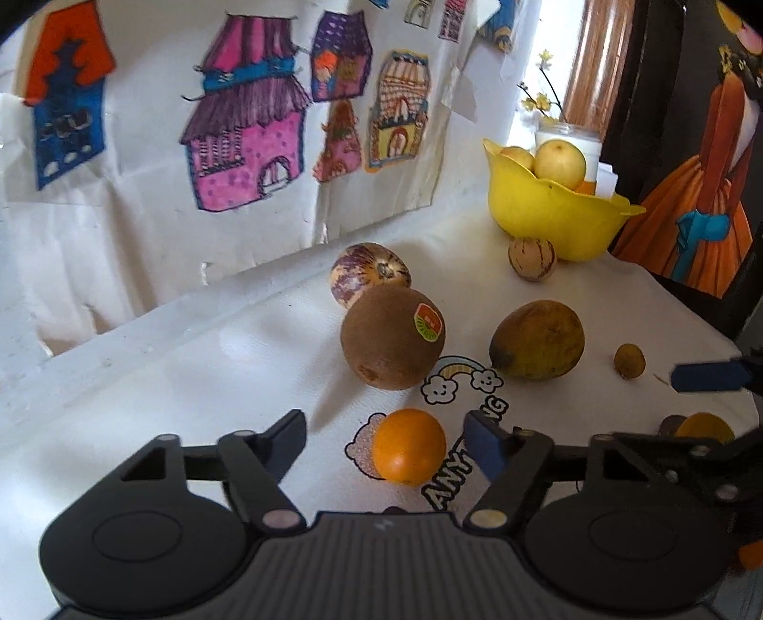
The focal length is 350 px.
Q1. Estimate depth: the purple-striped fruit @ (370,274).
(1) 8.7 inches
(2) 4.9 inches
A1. (1)

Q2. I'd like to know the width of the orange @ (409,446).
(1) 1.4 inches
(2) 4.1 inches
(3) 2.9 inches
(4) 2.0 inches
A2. (1)

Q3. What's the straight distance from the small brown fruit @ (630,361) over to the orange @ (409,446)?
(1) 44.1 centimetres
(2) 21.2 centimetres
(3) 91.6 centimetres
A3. (2)

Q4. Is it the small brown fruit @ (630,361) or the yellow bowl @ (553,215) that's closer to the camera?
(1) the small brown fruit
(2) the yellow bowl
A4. (1)

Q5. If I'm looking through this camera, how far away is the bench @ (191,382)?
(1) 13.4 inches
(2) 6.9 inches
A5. (2)

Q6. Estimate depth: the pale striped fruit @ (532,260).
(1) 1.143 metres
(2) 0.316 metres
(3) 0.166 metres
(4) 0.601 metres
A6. (2)

